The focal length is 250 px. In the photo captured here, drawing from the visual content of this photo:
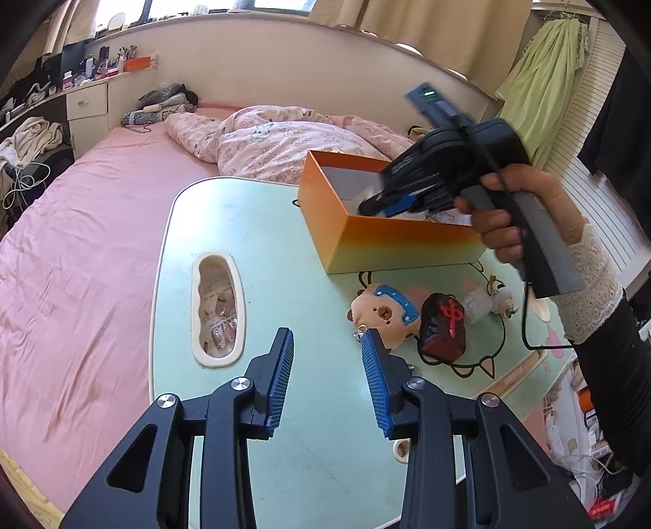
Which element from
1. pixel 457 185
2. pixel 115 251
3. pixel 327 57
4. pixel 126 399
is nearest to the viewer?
pixel 457 185

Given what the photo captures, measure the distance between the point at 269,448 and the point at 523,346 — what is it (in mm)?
312

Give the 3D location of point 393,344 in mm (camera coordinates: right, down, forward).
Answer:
(51, 60, 177)

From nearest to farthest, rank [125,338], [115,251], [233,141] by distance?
[125,338] < [115,251] < [233,141]

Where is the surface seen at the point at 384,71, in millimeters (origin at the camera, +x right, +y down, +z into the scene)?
(291, -971, 962)

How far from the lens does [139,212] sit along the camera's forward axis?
20.47 inches

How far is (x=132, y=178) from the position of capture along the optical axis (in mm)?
596

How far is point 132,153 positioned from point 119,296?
679 millimetres

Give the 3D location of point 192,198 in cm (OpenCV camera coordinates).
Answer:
(-15.7, -7.9, 26.1)

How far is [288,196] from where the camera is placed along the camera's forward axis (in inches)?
12.05

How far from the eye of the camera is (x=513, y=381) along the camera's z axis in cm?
19.6

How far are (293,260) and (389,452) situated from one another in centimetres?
18.3

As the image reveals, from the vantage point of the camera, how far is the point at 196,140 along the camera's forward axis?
73.1cm

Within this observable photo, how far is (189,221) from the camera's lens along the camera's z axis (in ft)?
0.768

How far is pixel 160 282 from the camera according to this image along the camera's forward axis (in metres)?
0.178

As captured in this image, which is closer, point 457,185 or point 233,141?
point 457,185

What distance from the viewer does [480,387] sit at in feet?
0.607

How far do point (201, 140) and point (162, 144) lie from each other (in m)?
0.227

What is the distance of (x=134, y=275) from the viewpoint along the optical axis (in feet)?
1.336

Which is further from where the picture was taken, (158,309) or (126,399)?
(126,399)

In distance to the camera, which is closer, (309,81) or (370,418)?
(370,418)

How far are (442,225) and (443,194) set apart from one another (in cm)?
4.1

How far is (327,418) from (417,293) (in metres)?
0.158
